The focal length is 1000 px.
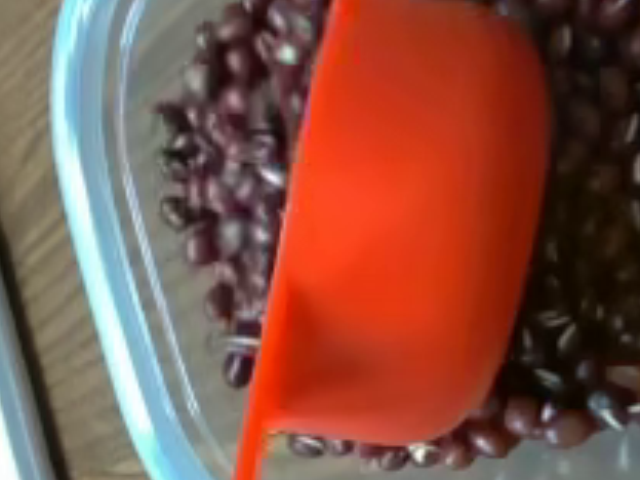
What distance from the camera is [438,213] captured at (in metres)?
0.123

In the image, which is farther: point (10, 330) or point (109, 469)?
point (10, 330)

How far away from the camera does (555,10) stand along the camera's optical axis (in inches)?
6.10

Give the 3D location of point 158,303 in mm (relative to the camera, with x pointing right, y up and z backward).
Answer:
(-30, -12, -182)

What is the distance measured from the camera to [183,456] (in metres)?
0.173

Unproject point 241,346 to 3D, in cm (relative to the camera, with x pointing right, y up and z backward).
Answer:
(-1.5, -2.0, -18.4)

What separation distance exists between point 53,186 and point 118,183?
16.7 cm

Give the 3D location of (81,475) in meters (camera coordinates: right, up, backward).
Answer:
(-0.087, -0.086, -0.353)

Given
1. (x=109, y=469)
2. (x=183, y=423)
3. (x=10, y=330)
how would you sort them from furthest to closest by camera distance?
(x=10, y=330)
(x=109, y=469)
(x=183, y=423)

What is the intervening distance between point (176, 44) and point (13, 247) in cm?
21.0

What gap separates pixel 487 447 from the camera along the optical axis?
0.162 m

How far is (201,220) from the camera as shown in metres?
0.187

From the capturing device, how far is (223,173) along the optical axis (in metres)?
0.187

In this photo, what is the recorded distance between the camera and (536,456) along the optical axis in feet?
0.541

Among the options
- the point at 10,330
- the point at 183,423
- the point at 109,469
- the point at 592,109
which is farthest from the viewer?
the point at 10,330

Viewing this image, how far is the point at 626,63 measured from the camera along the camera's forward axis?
0.153m

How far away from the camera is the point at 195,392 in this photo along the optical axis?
0.180 m

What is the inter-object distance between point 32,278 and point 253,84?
0.675 feet

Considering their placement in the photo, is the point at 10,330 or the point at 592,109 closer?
the point at 592,109

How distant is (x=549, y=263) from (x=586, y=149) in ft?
0.060

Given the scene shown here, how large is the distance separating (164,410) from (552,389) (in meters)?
0.067

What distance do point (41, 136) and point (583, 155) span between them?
23.4 cm
